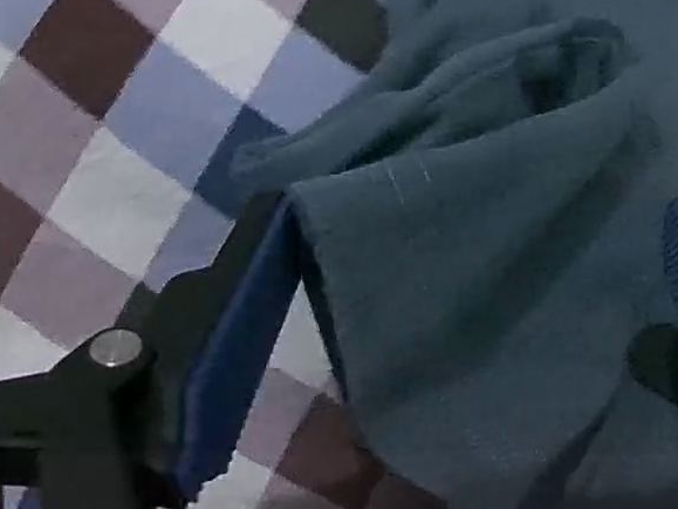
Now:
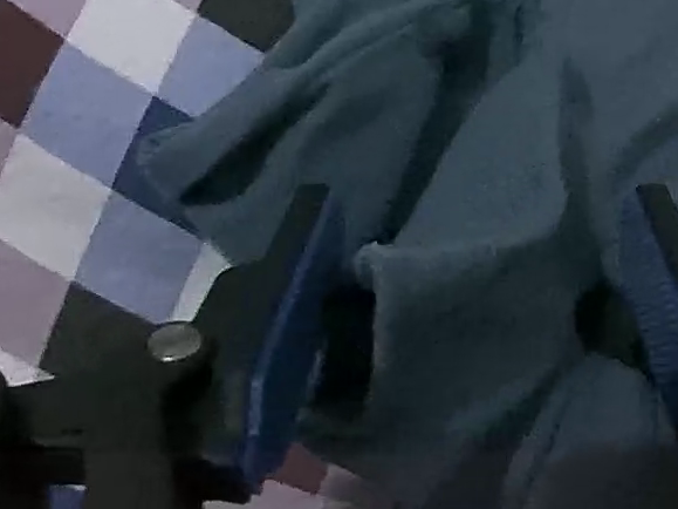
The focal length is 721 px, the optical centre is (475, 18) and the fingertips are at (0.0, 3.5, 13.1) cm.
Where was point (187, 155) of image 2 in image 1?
[291, 169]
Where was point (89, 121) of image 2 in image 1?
[175, 122]
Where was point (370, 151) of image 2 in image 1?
[471, 183]
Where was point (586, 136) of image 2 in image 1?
[657, 183]
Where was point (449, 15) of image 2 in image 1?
[543, 53]
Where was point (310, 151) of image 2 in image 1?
[415, 176]
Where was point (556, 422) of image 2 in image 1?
[608, 456]
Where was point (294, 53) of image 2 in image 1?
[401, 76]
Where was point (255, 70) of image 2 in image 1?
[358, 89]
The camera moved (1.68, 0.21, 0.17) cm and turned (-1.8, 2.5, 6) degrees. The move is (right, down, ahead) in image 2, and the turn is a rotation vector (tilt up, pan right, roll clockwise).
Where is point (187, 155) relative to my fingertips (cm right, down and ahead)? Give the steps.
In image 1: (291, 169)
Lens distortion: too large to triangulate
Estimated depth ≈ 12.9 cm
Right of the camera ≈ -5.5 cm
Down from the camera ≈ 2.6 cm
Offset = (right, down, depth) − fingertips = (-5.5, 2.6, 12.9) − (0.0, 3.5, 13.1) = (-5.5, -0.9, -0.2) cm
Between the fingers? no
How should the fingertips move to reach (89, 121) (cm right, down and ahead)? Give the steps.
In image 1: (175, 122)
Lens distortion: too large to triangulate
Estimated depth ≈ 14.5 cm
Right of the camera ≈ -8.7 cm
Down from the camera ≈ 2.3 cm
Offset = (right, down, depth) − fingertips = (-8.7, 2.3, 14.5) − (0.0, 3.5, 13.1) = (-8.7, -1.2, 1.4) cm
Between the fingers? no
